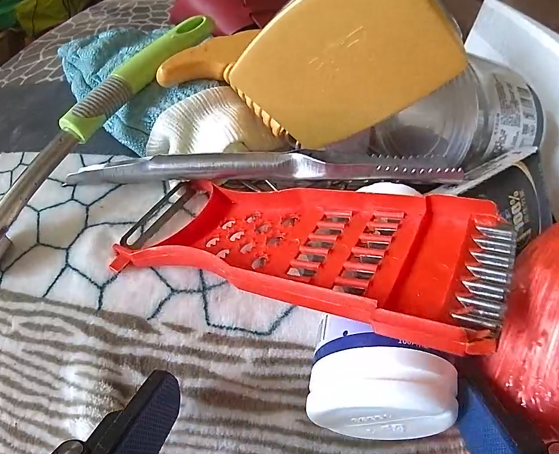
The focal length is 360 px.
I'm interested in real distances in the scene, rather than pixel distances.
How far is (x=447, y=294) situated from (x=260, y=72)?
11.0 cm

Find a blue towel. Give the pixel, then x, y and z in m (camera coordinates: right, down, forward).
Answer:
(106, 57), at (-0.123, -0.123, 0.215)

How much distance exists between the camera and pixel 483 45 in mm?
318

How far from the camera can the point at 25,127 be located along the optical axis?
0.204 meters

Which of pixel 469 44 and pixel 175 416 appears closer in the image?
pixel 175 416

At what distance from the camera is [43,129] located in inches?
8.00

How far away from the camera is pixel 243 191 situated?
16.4 centimetres

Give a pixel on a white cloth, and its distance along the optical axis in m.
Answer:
(211, 124), 0.171 m

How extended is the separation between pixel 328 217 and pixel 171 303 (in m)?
0.070

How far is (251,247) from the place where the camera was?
0.127 metres

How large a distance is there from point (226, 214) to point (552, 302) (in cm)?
12.3

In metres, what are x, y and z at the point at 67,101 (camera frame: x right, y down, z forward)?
(-0.159, -0.098, 0.226)

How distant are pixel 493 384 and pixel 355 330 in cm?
4.4

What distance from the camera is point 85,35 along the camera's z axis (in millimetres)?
313

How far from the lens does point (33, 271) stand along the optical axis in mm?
137

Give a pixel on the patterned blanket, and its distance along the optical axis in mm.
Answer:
(24, 367), 109 mm

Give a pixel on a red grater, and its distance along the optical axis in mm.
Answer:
(316,255), 111 mm

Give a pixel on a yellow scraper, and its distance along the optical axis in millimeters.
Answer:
[346, 51], 123 millimeters

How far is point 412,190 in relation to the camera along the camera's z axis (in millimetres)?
126

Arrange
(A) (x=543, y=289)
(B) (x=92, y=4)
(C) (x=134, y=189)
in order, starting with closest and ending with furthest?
(A) (x=543, y=289) < (C) (x=134, y=189) < (B) (x=92, y=4)

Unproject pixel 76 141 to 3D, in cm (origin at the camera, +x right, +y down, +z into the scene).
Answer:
(-10.4, -4.6, 16.1)

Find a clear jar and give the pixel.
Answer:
(469, 115)
